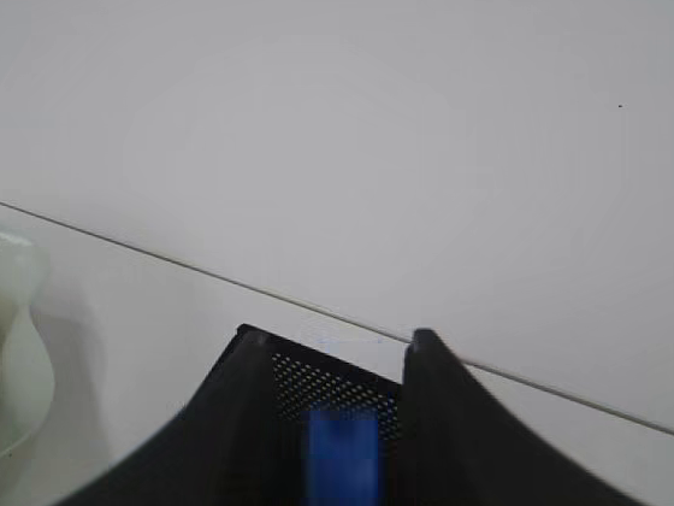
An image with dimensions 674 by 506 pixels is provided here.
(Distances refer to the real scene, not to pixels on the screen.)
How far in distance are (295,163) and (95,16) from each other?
280 millimetres

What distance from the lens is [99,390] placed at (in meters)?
0.276

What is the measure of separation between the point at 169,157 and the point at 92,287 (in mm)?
111

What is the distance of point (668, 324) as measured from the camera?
297 mm

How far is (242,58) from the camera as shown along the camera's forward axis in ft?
1.557

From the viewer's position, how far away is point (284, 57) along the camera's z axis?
0.475 meters

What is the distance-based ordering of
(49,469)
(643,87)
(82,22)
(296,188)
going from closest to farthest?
(49,469)
(296,188)
(643,87)
(82,22)

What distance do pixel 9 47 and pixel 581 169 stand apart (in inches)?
18.07

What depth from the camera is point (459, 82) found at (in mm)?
448

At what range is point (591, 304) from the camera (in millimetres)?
306

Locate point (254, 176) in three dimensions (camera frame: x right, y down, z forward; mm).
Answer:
(-53, -49, 376)

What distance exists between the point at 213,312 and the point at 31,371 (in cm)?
9.0

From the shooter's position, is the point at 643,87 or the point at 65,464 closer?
the point at 65,464

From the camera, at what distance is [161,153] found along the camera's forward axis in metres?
0.392

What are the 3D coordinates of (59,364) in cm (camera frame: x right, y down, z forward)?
(-13.2, 5.3, 28.6)

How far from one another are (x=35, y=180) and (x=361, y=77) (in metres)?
0.242

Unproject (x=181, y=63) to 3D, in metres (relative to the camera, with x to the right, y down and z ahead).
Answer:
(-0.125, -0.152, 0.471)

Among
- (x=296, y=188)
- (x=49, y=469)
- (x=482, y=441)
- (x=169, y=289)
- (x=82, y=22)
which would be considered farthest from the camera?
(x=82, y=22)

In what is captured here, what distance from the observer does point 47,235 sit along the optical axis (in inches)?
13.49

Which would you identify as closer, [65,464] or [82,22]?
[65,464]

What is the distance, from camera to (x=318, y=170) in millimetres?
379

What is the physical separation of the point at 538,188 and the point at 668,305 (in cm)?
10.1

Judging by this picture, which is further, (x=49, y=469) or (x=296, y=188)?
(x=296, y=188)
